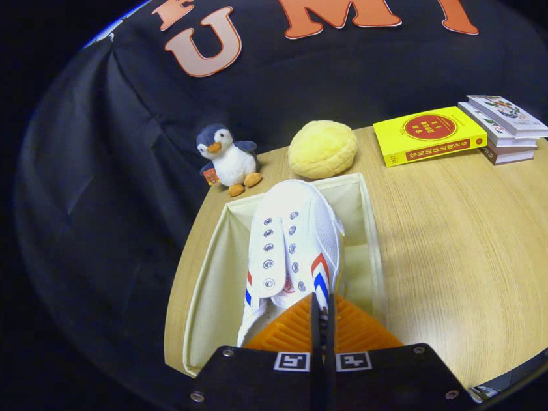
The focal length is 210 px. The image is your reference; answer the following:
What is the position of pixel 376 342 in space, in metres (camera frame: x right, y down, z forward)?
(0.044, 0.077, 0.073)

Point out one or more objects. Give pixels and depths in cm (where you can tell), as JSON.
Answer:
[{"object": "open cream storage box", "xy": [210, 279], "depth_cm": 25.8}, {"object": "round yellow plush bun", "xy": [322, 149], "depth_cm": 43.4}, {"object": "white sneaker", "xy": [293, 240]}, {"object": "yellow book", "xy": [429, 135], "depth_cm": 37.1}, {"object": "plush penguin", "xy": [228, 158], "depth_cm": 56.6}, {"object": "wooden table", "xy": [485, 240], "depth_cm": 21.7}]

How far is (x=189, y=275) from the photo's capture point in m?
0.470

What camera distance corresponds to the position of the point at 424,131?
1.276ft

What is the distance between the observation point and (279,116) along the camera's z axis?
2.226 feet

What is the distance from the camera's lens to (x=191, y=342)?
18.4 cm

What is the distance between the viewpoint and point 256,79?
1.911ft

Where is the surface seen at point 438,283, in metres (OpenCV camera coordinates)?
(0.235, 0.136, 0.225)

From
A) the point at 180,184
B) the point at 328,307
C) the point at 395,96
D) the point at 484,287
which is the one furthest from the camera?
the point at 180,184

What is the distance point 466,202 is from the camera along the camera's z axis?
0.281 m

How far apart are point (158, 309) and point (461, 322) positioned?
3.312 ft

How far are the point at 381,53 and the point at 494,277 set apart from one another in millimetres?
673

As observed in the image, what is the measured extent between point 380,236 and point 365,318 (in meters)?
0.274

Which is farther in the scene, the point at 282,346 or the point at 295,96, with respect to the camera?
the point at 295,96

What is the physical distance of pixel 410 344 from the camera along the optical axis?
186mm

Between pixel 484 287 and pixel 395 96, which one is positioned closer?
pixel 484 287

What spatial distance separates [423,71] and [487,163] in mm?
368

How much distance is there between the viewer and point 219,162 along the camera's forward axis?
1.875 ft
